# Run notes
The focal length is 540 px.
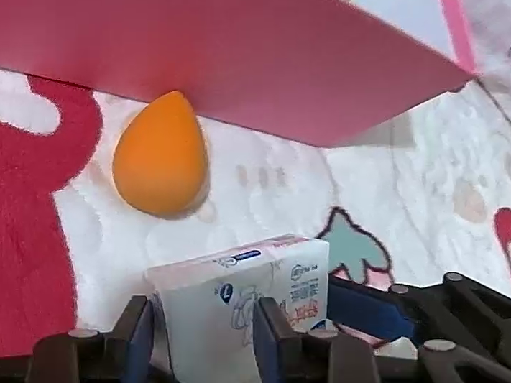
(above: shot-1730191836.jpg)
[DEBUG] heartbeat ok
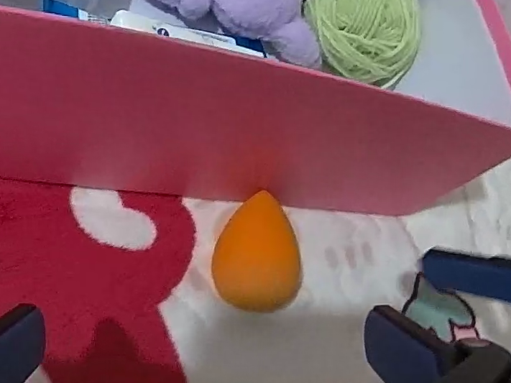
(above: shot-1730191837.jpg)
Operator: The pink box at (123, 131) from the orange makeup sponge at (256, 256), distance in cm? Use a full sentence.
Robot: The segment joining the pink box at (123, 131) and the orange makeup sponge at (256, 256) has a length of 7.8 cm.
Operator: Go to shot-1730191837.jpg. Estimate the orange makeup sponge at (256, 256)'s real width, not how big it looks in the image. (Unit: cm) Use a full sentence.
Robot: The orange makeup sponge at (256, 256) has a width of 3.8 cm.
